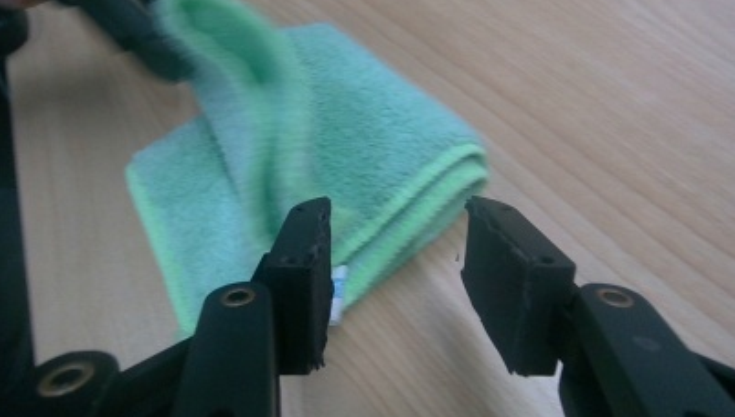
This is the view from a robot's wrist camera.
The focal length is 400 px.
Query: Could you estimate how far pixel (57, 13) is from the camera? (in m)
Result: Roughly 0.327 m.
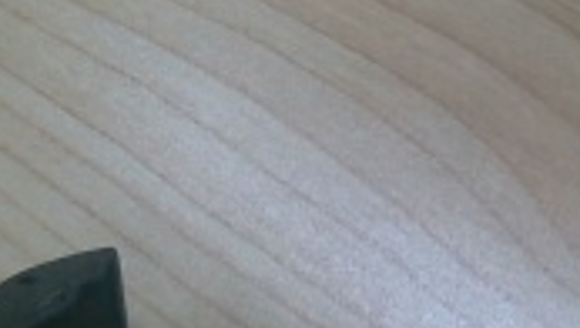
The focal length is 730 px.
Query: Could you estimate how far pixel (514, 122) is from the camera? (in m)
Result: Roughly 0.114 m.
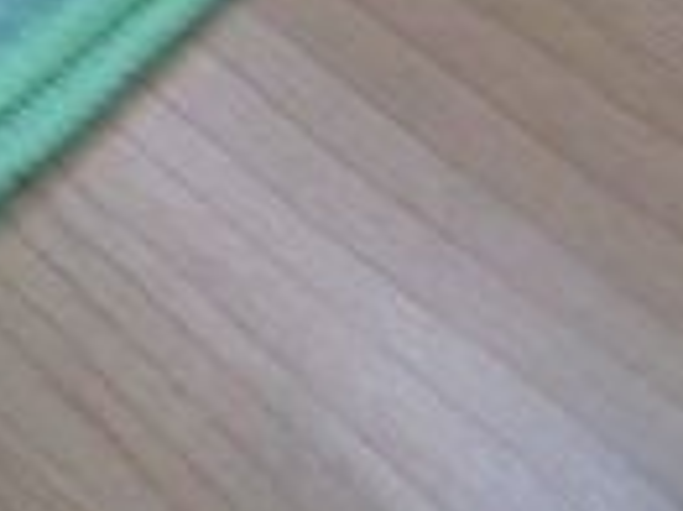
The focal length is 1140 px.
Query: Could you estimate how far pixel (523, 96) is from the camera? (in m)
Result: Roughly 0.151 m.
